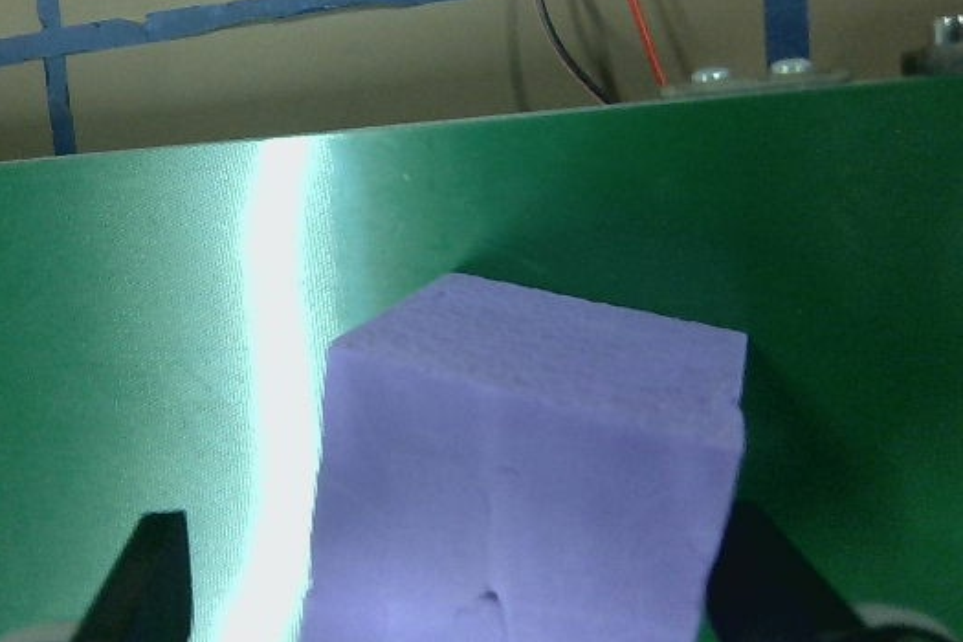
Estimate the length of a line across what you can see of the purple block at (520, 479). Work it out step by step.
True span ≈ 6.1 cm
Endpoints: (322, 460), (733, 500)
Span in pixels = √((733 - 322)² + (500 - 460)²) = 413 px
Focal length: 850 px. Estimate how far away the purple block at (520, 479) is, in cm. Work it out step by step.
Distance from the camera = focal length · true span / span in pixels = 850 · 6.1 / 413 = 12.6 cm
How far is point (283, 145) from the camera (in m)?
0.197
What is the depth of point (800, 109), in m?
0.156
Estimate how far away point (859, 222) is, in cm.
15.6
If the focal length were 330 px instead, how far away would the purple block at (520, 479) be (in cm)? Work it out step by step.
Distance from the camera = focal length · true span / span in pixels = 330 · 6.1 / 413 = 4.9 cm
